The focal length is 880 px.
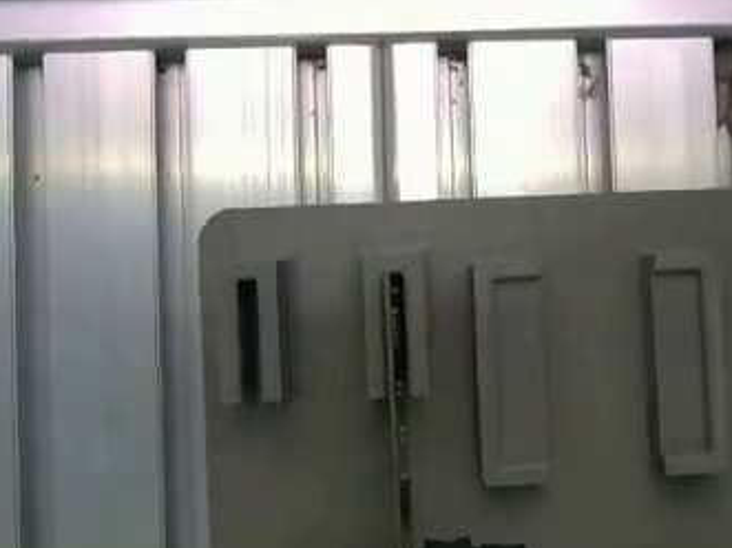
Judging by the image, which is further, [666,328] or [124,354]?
[124,354]

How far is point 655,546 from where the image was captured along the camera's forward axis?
0.776ft

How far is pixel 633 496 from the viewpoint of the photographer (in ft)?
0.775

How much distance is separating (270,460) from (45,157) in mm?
106

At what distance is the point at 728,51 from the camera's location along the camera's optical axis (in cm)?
24.7

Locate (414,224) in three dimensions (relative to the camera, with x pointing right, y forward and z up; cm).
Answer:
(1.3, 23.8, 1.4)

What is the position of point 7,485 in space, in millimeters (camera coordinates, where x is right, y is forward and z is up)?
(-98, 248, -58)

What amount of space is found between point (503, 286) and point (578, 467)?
54 millimetres

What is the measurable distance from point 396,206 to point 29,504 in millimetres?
131

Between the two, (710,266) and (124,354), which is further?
(124,354)

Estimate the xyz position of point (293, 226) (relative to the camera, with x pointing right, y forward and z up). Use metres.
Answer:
(-0.019, 0.239, 0.013)

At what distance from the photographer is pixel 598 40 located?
0.807 feet

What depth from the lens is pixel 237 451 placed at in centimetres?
24.0

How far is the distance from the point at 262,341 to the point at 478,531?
3.13 inches

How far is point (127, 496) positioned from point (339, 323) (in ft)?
0.250

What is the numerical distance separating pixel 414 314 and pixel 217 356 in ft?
0.185

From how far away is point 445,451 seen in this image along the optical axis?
23.8 centimetres

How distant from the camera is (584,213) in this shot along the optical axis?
236 mm

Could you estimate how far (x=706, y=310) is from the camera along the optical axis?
226mm

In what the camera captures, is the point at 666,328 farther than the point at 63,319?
No

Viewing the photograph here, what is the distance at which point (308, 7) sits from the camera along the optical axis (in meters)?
0.247
